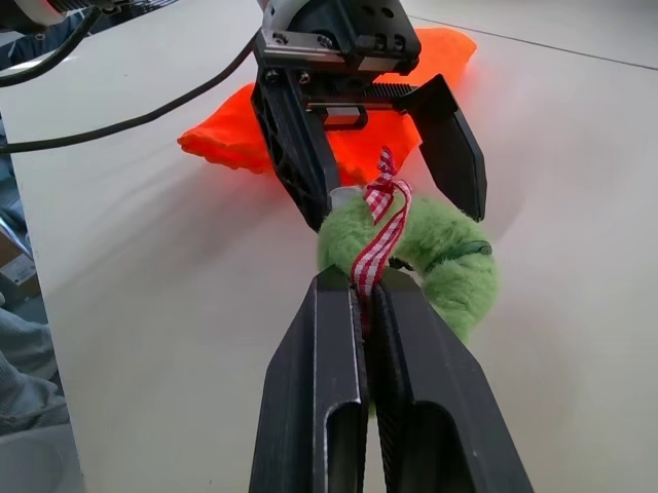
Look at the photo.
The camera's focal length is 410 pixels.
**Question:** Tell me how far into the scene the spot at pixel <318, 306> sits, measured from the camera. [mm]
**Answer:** Approximately 72 millimetres.

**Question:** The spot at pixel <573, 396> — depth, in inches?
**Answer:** Approximately 5.6 inches.

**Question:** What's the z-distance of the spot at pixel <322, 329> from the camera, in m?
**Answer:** Approximately 0.068 metres.

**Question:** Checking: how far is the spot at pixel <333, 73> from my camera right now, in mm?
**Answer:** Approximately 169 millimetres.

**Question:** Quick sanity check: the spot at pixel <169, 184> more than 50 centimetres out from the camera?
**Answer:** Nope.

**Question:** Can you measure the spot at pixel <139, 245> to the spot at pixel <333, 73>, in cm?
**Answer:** Approximately 16.2 centimetres.

